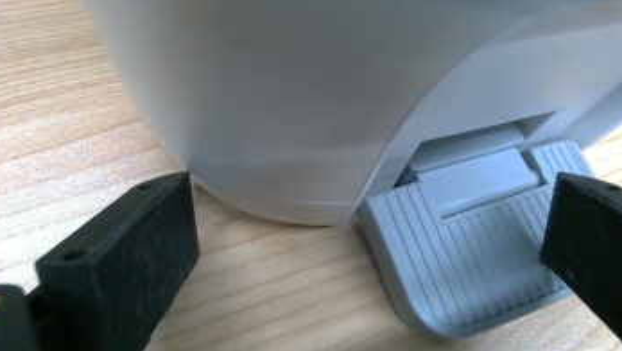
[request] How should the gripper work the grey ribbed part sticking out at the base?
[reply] Press down gently from above
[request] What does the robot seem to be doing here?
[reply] The gripper seems to be approaching the ribbed pedal at the base of a grey container, perhaps to press it.
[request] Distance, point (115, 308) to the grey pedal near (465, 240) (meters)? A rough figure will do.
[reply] about 0.08 m
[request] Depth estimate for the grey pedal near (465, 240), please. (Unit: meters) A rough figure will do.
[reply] about 0.10 m
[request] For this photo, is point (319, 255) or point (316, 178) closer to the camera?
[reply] point (316, 178)
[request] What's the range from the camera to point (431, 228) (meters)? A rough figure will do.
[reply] about 0.10 m
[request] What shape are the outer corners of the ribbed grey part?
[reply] Rounded
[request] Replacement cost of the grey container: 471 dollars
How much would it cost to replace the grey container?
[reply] Replacing the grey container would cost 471 dollars.
